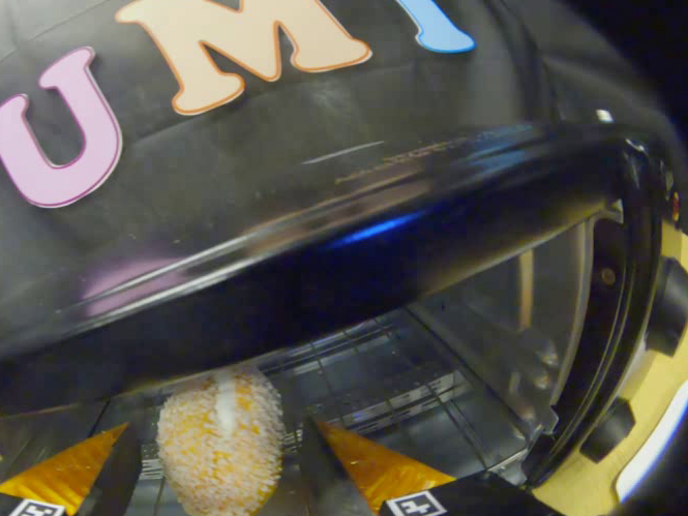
Seen from the camera, the black toaster oven at (x=342, y=250) lies at a depth of 0.047 meters.
Along the camera's viewing axis, pixel (x=55, y=251) is 0.434 meters out.
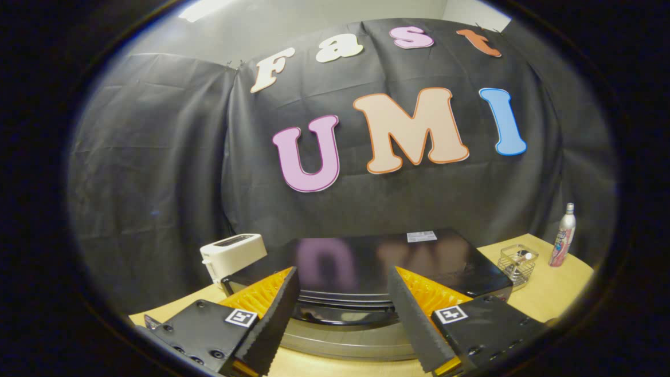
Seen from the camera, the white pop-up toaster at (x=233, y=255) lies at a depth of 0.440 meters.
Along the camera's viewing axis, pixel (x=230, y=208) is 0.807 meters out.
